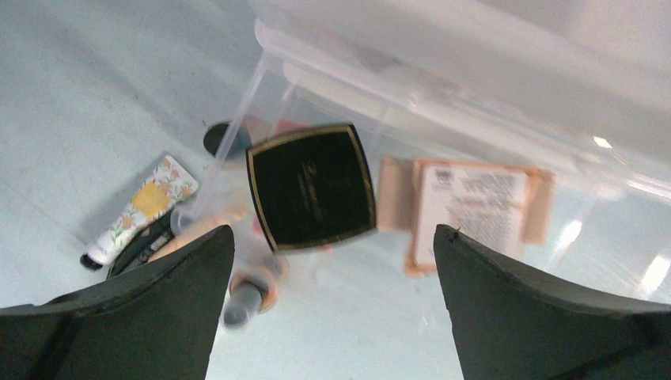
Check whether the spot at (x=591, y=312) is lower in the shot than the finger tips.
yes
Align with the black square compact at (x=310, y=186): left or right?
left
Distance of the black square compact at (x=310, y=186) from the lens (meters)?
0.186 metres
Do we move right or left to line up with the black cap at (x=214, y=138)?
left
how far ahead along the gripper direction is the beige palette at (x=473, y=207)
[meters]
0.034 metres
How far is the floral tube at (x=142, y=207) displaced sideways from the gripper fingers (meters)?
0.159 metres to the left
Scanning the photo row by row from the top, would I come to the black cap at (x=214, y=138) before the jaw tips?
yes
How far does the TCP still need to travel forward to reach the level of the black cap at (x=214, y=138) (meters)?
0.070 metres
